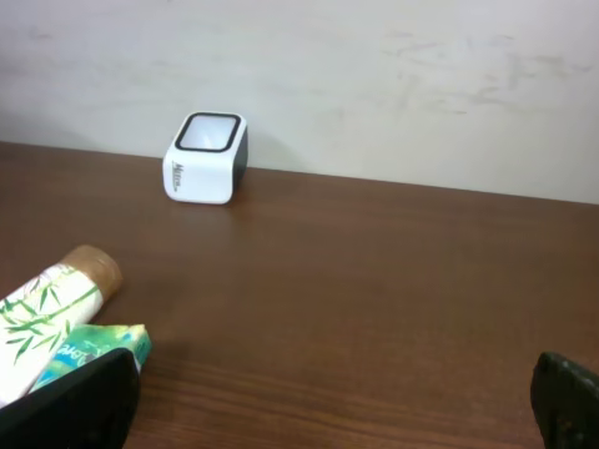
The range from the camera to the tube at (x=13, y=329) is 28 cm.
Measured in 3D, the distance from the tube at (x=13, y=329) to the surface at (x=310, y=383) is 20 cm.
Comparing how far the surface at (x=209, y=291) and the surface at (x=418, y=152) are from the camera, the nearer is the surface at (x=209, y=291).
